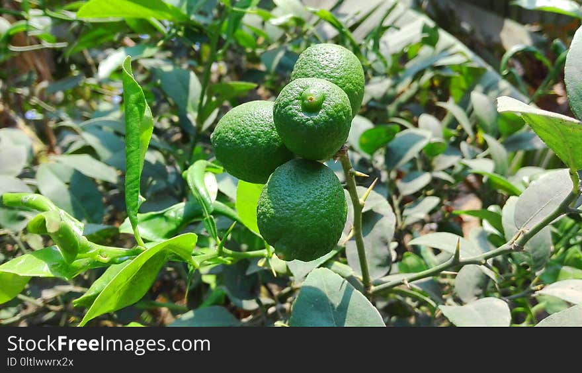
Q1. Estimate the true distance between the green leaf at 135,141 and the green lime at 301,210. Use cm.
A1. 8.7cm.

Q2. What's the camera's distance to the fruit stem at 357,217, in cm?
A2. 37.7cm.

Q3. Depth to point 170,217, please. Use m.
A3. 0.418m.

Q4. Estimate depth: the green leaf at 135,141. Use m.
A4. 0.359m.

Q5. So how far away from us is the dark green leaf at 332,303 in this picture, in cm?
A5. 37.8cm.

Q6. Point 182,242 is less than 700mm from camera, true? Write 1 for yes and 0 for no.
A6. 1

